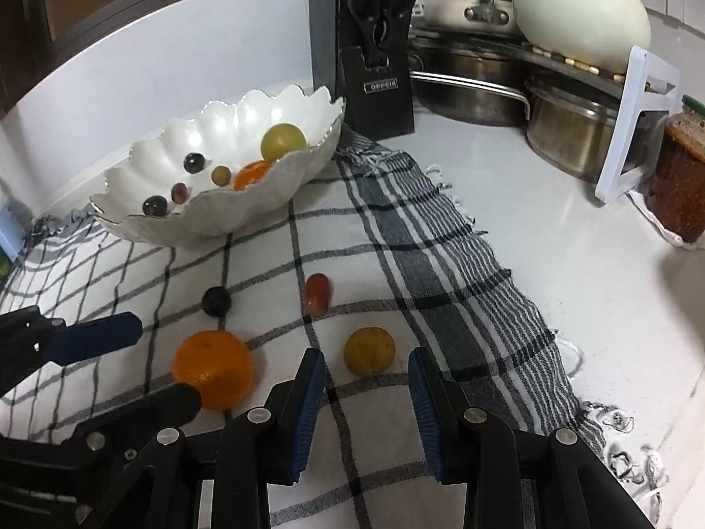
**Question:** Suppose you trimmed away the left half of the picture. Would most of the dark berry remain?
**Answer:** No

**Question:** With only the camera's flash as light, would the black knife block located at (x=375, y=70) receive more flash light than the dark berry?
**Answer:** No

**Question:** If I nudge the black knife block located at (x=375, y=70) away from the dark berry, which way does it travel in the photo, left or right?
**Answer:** Right

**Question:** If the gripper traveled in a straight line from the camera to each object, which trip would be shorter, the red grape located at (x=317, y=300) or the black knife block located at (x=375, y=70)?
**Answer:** The red grape

